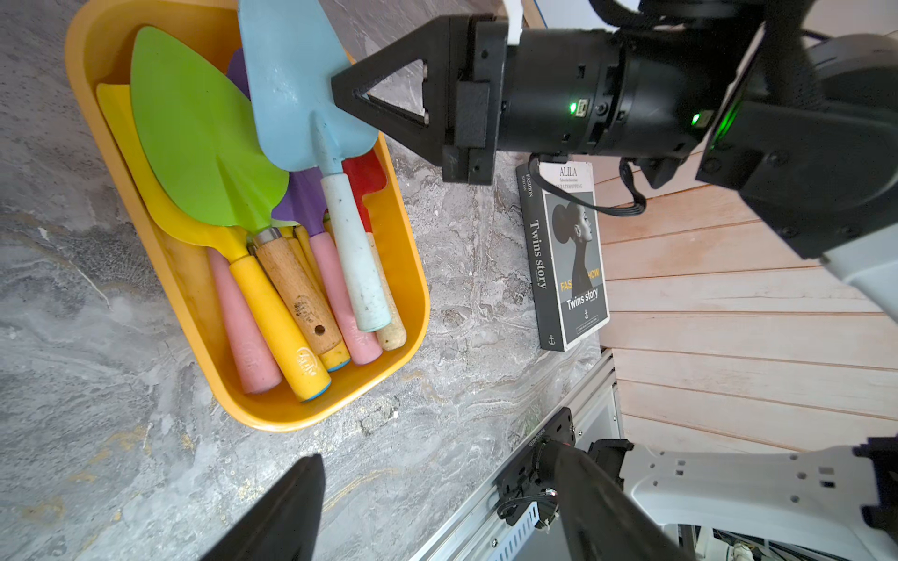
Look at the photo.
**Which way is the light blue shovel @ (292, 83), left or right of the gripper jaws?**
Left, as far as I can tell.

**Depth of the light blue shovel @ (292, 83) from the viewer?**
Estimated at 16.9 centimetres.

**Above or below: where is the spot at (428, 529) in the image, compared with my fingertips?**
The spot at (428, 529) appears below the fingertips in the image.

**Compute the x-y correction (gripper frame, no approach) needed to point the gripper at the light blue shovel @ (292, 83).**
The gripper should go 7.9 centimetres left and 10.3 centimetres up.

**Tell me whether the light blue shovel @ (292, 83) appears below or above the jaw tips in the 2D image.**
In the 2D image, the light blue shovel @ (292, 83) is above the jaw tips.

